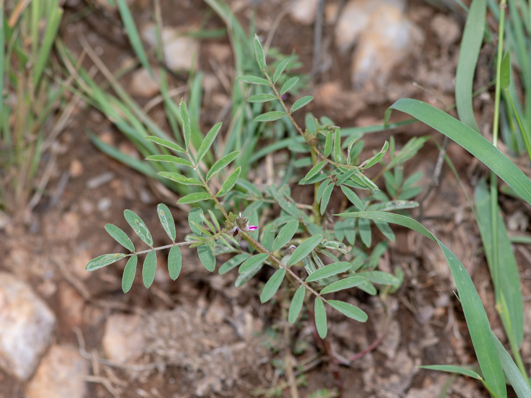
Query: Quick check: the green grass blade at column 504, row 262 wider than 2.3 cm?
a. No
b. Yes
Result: a. No
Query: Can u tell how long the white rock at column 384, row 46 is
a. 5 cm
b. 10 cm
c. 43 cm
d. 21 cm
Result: a. 5 cm
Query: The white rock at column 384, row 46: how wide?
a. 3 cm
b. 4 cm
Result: a. 3 cm
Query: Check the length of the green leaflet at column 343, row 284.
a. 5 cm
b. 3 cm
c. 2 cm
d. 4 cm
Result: c. 2 cm
